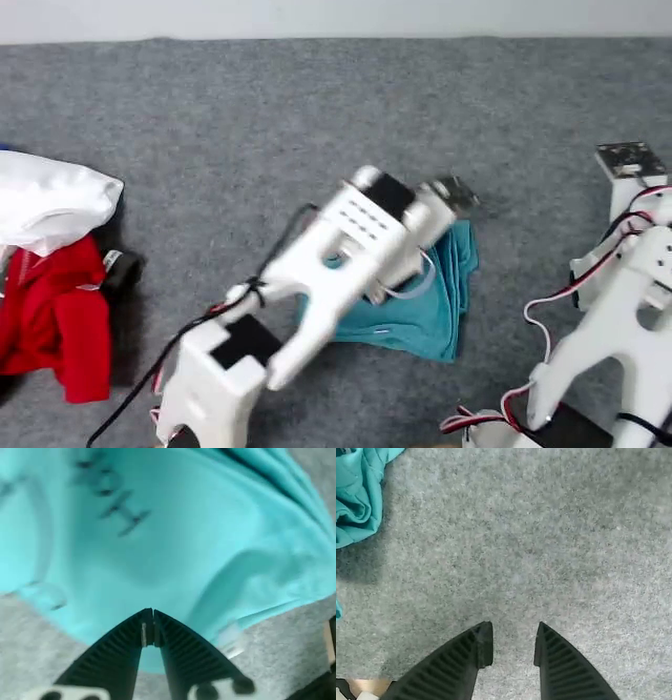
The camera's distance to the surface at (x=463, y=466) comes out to 19.2 cm.
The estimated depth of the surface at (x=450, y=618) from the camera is 22.8 cm.
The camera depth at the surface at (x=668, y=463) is 19.7 cm.
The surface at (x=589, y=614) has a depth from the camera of 23.2 cm.
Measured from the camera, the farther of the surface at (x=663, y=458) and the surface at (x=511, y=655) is the surface at (x=511, y=655).
